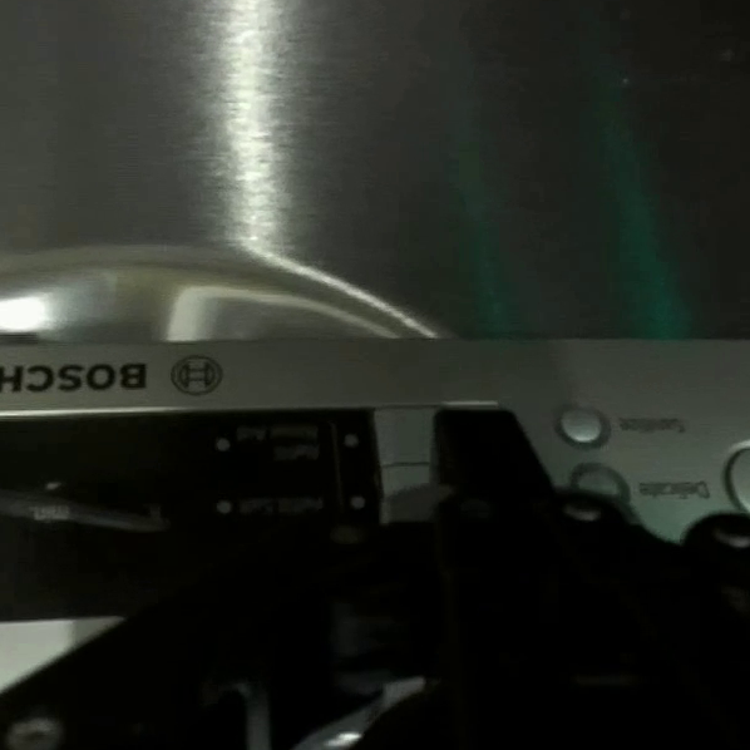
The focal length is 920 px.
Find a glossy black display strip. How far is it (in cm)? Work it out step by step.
Position in the image: (100, 506)
Opposite edges: (70, 417), (79, 615)
Span in the image = √((79 − 70)² + (615 − 417)²) = 198 px
True span ≈ 4.4 cm
Distance = focal length × true span / span in the image = 920 × 4.4 / 198 = 20.4 cm
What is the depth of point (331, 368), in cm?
21.5
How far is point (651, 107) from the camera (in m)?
0.325
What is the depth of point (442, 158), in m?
0.299
